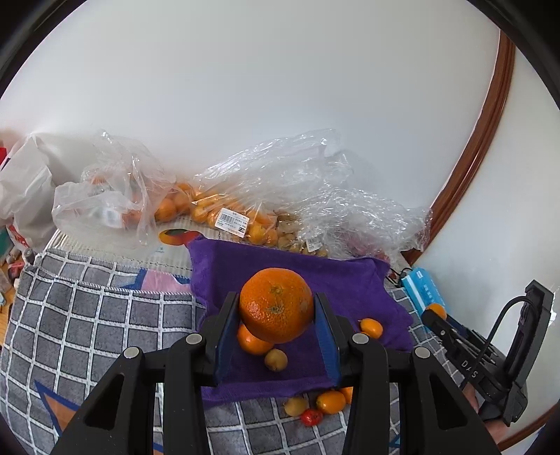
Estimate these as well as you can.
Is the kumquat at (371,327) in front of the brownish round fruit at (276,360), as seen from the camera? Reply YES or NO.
NO
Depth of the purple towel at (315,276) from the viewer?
The depth of the purple towel at (315,276) is 0.373 m.
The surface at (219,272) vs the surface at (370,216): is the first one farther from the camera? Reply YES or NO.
NO
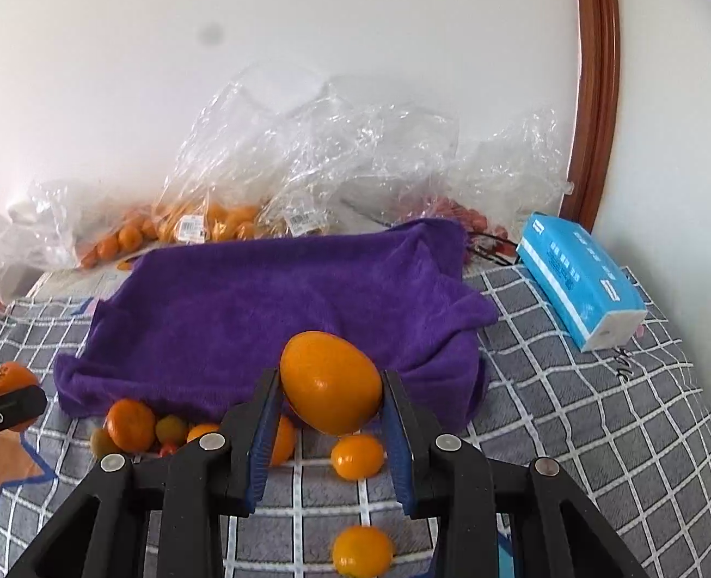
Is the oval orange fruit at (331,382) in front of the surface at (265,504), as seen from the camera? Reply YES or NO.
YES
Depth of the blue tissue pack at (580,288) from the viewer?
The depth of the blue tissue pack at (580,288) is 0.264 m.
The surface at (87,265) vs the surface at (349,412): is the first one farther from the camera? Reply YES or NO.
YES
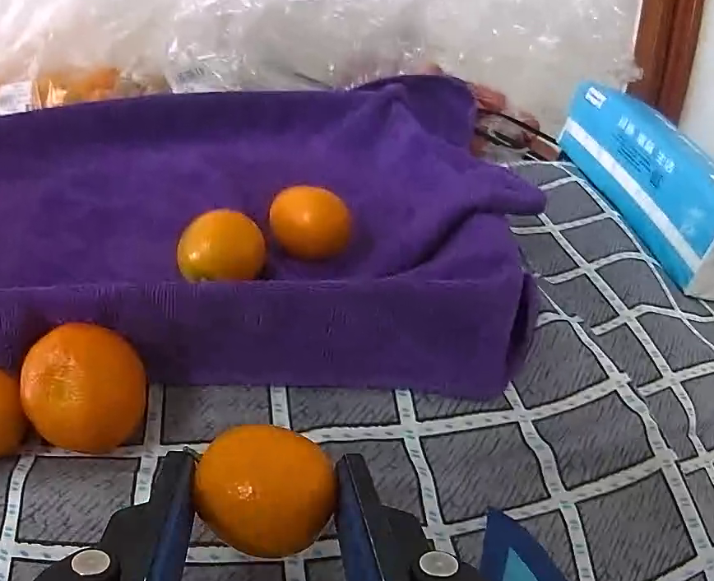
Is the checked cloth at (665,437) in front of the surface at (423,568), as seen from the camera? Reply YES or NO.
NO
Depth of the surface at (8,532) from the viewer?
The depth of the surface at (8,532) is 0.108 m.
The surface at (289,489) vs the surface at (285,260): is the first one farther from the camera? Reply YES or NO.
NO
